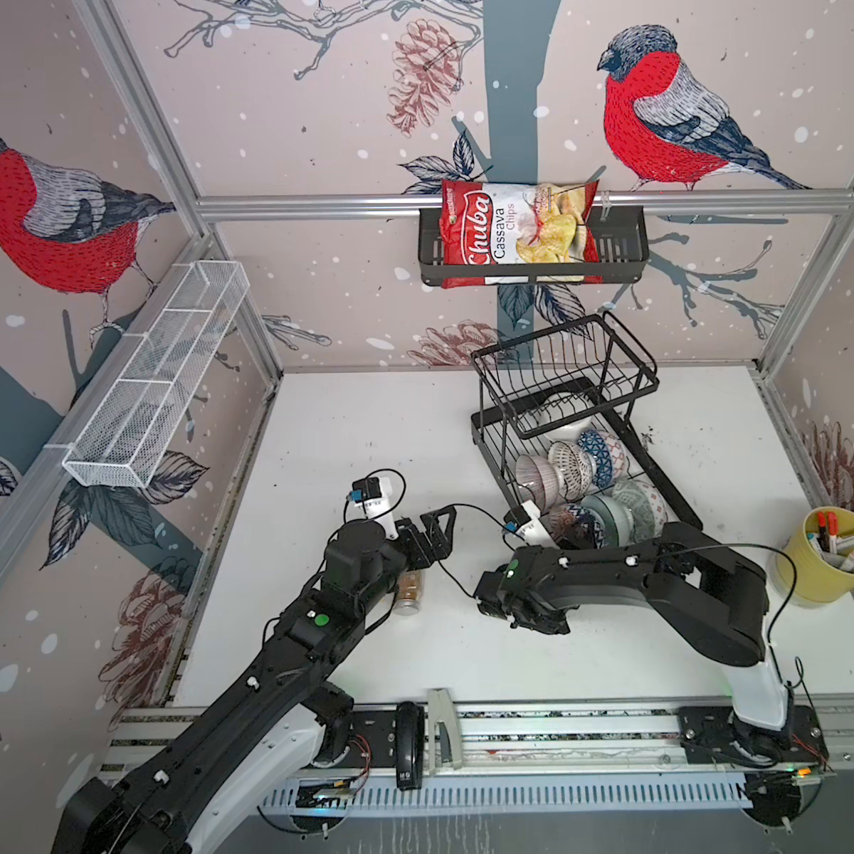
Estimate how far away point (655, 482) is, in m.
0.995
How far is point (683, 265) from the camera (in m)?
1.080
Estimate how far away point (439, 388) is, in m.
1.251
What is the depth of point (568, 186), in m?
0.872
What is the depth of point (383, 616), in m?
0.682
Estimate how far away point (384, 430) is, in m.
1.130
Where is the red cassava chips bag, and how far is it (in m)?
(482, 223), 0.888 m
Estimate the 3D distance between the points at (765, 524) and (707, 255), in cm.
54.3
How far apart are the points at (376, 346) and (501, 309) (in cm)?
31.3
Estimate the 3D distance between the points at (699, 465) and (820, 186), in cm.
56.3
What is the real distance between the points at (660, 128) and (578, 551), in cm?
71.4
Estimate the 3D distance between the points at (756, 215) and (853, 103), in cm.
21.2
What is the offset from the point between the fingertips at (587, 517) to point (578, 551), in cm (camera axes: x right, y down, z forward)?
-3.0, 3.0, -9.9
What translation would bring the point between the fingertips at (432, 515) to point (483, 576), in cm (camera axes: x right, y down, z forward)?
8.1, 8.1, -4.8
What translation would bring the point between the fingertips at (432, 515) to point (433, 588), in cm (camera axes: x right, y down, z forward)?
-0.9, 14.2, 8.2
